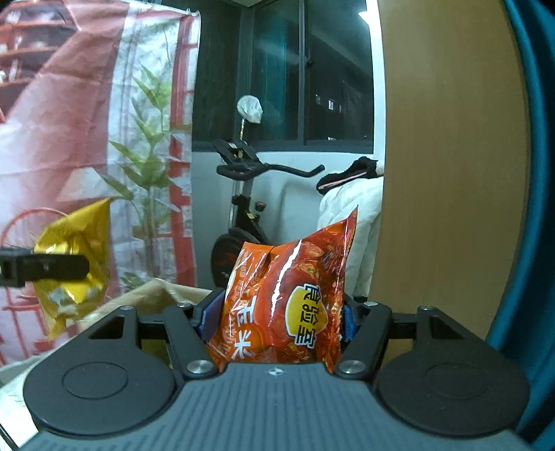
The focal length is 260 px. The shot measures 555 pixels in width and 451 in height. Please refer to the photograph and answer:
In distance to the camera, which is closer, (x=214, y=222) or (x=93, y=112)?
(x=93, y=112)

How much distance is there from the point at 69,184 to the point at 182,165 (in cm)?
49.7

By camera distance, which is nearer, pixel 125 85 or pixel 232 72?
pixel 125 85

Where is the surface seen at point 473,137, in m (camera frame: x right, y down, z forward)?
(0.413, -0.193, 0.402)

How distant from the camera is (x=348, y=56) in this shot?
1.628 m

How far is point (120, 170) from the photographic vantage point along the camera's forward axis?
84.9 cm

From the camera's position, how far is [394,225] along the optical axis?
55.2cm

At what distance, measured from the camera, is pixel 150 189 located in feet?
3.163

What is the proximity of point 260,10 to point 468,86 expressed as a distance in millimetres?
2629

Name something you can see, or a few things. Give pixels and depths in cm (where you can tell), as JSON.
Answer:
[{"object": "orange-red snack bag", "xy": [288, 298], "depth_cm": 10.6}, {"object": "yellow bag", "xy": [97, 237]}]

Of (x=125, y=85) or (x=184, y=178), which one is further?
(x=184, y=178)

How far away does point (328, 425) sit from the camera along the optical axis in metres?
0.038

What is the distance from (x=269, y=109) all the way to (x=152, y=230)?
1.561 m

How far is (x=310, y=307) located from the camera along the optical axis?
105 millimetres

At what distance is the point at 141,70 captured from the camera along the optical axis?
81.3cm

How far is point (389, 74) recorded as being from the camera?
48.5 cm

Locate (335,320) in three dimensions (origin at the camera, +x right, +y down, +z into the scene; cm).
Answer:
(2.5, 3.9, 10.6)

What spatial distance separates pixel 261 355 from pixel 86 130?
1010 mm
